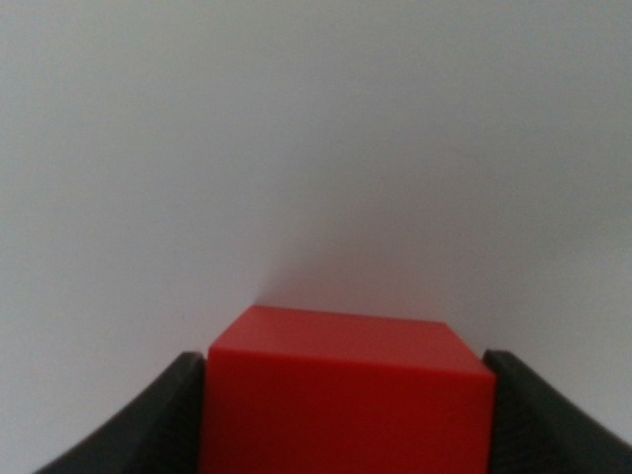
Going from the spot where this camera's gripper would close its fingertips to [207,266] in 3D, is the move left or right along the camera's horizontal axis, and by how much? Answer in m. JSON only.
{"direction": "left", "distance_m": 0.034}

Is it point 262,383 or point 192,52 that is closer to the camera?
point 262,383

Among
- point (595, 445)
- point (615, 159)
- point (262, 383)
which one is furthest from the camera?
point (615, 159)

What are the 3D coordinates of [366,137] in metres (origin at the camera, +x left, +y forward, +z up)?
(-0.013, 0.156, 0.026)

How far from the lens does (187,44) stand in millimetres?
156

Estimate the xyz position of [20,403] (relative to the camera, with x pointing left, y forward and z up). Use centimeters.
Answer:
(8.0, 16.1, -4.5)

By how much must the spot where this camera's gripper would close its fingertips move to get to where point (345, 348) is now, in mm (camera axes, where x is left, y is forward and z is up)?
(-1, 1, 9)

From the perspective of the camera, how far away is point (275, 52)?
0.511 ft

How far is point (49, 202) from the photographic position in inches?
6.28

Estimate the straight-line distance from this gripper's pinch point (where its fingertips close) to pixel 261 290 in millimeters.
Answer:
47

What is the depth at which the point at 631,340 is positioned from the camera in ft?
0.517

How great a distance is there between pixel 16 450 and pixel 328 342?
9.9cm

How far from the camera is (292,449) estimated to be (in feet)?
0.366

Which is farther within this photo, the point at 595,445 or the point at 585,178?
the point at 585,178

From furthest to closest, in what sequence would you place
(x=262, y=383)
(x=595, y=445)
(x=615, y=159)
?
1. (x=615, y=159)
2. (x=262, y=383)
3. (x=595, y=445)

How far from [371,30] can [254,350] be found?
90 millimetres

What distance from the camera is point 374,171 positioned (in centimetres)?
15.6

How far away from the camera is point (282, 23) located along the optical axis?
15.5cm

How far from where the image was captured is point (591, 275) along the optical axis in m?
0.156

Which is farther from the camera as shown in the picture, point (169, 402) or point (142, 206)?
point (142, 206)

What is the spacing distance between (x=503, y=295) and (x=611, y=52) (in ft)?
0.223

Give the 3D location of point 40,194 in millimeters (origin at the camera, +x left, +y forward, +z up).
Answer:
(74, 160, 11)

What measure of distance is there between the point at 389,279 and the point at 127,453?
0.305ft

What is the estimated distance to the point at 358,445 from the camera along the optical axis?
0.366ft

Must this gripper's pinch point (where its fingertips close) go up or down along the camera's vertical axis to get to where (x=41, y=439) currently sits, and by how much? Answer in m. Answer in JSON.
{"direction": "down", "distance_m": 0.023}

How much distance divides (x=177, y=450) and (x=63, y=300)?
82 millimetres

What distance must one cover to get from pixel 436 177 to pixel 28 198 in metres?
0.109
